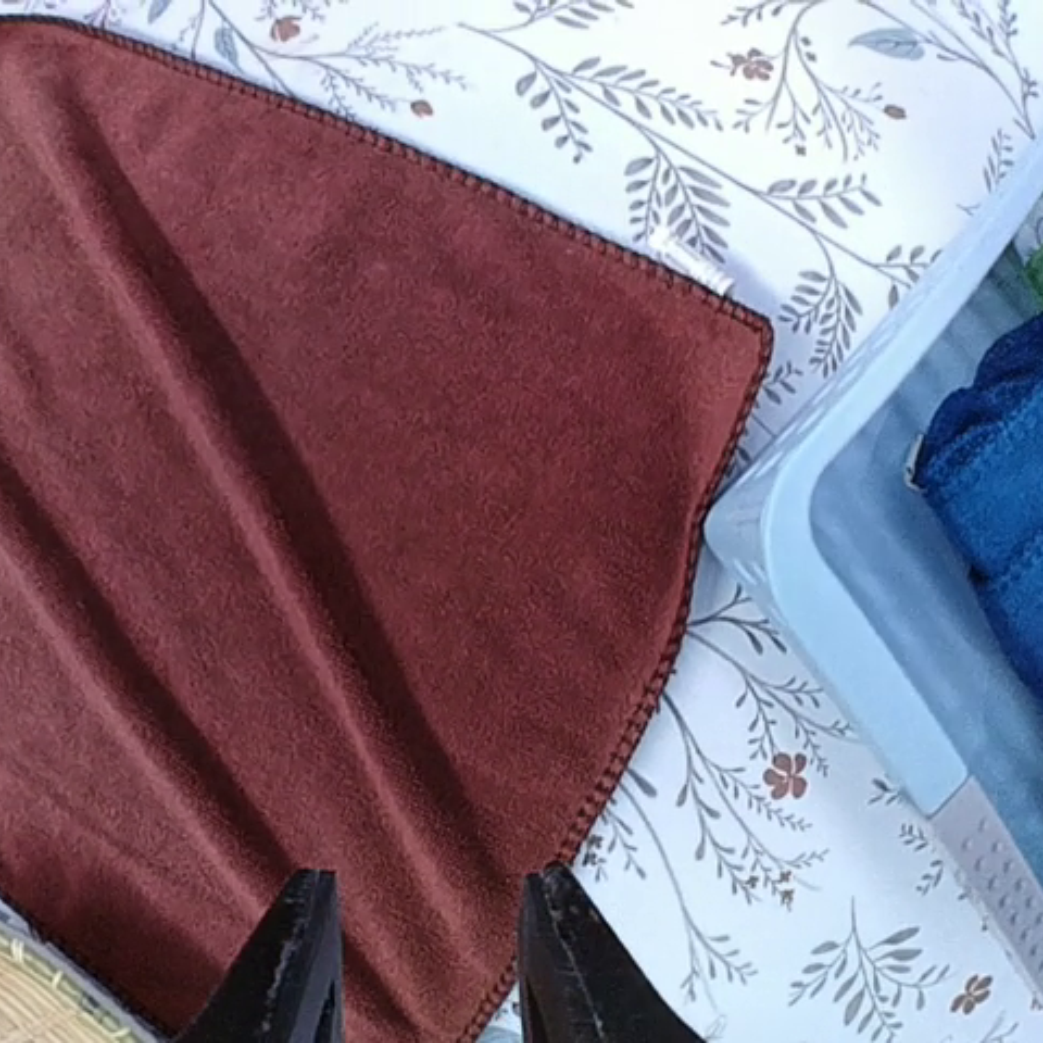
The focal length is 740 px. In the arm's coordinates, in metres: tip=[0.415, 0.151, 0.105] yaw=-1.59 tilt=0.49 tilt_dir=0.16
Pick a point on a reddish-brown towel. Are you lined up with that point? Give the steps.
Reddish-brown towel: pixel (214, 487)
Spot straight below the gripper: (460, 734)
Gap right in the picture: about -0.065 m
Gap up in the picture: about 0.066 m
Picture right, in the arm's axes = (cos(yaw), sin(yaw)) = (cos(-1.59), sin(-1.59)) = (-0.019, -1.000)
Picture up, in the arm's axes = (-sin(yaw), cos(yaw)) = (1.000, -0.019)
Move = gap right * picture right + gap up * picture up = -0.065 * (-0.019, -1.000) + 0.066 * (1.000, -0.019) = (0.067, 0.064) m
Target = tip + move = (0.415, 0.151) + (0.067, 0.064) = (0.482, 0.215) m
Distance to move = sqrt(0.067^2 + 0.064^2) = 0.093 m
Lined up (within 0.02 m)? 0.093 >= 0.02, so no
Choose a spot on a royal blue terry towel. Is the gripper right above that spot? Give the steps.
Royal blue terry towel: pixel (1015, 450)
Spot straight below the gripper: (460, 734)
Gap right in the picture: about 0.135 m
Gap up in the picture: about 0.067 m
Picture right, in the arm's axes = (cos(yaw), sin(yaw)) = (cos(-1.59), sin(-1.59)) = (-0.019, -1.000)
Picture up, in the arm's axes = (-sin(yaw), cos(yaw)) = (1.000, -0.019)
Move = gap right * picture right + gap up * picture up = 0.135 * (-0.019, -1.000) + 0.067 * (1.000, -0.019) = (0.064, -0.136) m
Target = tip + move = (0.415, 0.151) + (0.064, -0.136) = (0.479, 0.015) m
Distance to move = sqrt(0.064^2 + (-0.136)^2) = 0.150 m
Lined up (within 0.02 m)? 0.150 >= 0.02, so no
